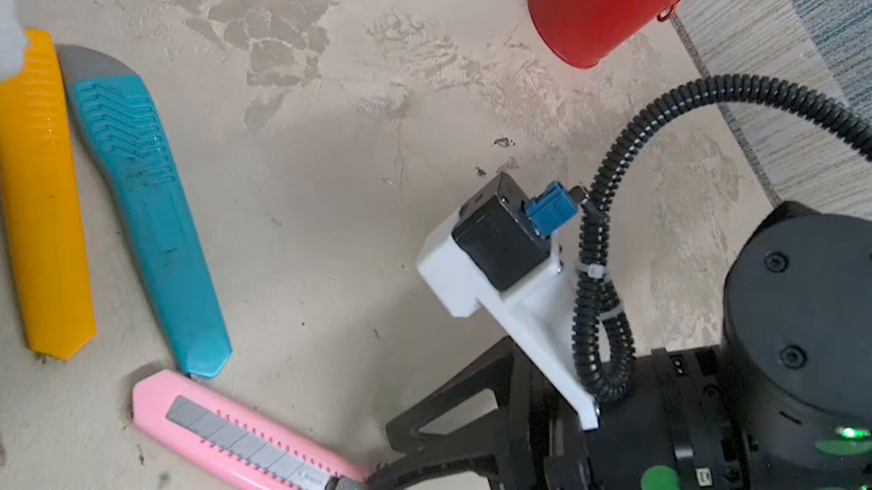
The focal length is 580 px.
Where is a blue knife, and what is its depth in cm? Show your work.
Pixel: (111, 104)
Edges: (91, 49), (212, 377)
Span in pixels = sqrt((212 - 91)**2 + (377 - 49)**2) = 350 px
Physical span ~ 15.8 cm
Distance = focal length * physical span / span in pixels = 580 * 15.8 / 350 = 26.2 cm
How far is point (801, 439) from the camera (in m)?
0.168
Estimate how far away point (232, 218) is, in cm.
30.0
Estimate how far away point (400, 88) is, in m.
0.398
